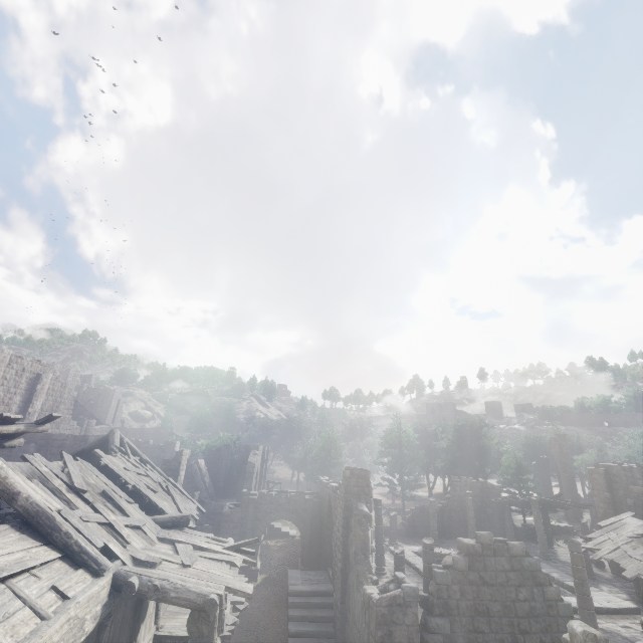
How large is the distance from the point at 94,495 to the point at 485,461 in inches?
2046

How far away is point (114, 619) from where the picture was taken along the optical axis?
299 inches

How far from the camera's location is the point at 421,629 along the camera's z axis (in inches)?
407

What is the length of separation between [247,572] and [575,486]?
40.8 meters

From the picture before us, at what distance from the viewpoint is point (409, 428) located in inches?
1569

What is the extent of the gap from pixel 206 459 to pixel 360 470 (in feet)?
102

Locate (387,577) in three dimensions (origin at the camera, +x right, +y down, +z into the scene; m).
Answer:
(3.80, 14.78, 18.58)

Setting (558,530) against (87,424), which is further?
(87,424)

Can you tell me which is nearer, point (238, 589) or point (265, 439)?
point (238, 589)

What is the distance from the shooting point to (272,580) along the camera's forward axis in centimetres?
2108

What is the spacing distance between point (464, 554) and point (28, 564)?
39.3ft

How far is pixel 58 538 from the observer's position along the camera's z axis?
719 cm

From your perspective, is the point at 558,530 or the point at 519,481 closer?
the point at 558,530

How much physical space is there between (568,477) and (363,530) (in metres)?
39.9

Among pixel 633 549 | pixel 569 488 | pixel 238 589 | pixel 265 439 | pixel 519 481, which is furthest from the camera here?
pixel 265 439

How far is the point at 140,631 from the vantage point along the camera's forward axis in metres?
9.52

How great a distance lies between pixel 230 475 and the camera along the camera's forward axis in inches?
1582

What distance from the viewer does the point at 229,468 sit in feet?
133

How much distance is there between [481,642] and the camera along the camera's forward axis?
1012cm

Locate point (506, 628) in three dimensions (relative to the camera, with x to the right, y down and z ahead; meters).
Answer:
(5.97, 9.88, 10.35)

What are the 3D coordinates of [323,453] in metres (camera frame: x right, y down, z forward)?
(0.16, 14.29, 34.78)

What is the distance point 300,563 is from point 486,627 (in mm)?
15091

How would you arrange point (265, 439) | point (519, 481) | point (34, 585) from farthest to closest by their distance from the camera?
point (265, 439)
point (519, 481)
point (34, 585)
